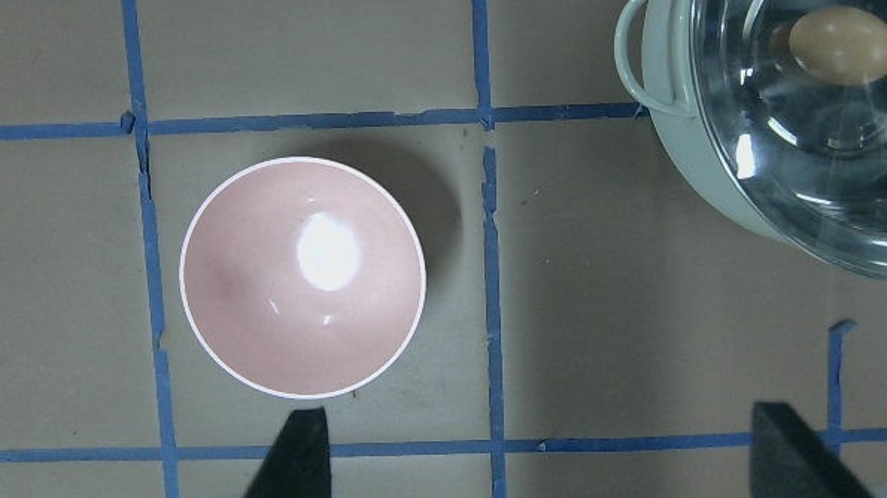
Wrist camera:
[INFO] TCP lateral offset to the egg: right 18.2 centimeters
